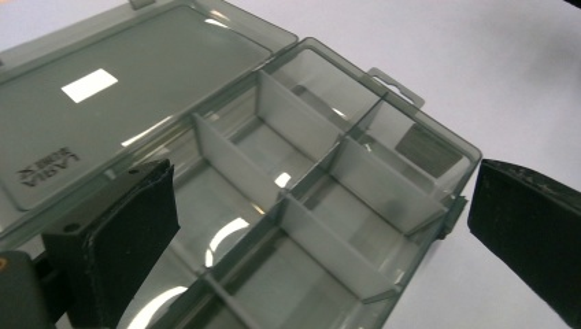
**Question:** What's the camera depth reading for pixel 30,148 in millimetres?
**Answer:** 176 mm

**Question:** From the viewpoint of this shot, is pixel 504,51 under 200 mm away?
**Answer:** No

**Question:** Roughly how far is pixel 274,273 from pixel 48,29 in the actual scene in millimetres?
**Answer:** 248 mm

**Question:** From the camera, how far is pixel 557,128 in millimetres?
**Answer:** 248 mm

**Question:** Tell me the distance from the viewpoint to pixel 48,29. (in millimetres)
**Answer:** 225 mm

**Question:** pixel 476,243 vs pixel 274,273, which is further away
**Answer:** Pixel 476,243

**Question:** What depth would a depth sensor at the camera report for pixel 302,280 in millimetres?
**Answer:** 159 mm

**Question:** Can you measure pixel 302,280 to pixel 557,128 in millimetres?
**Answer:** 253 mm

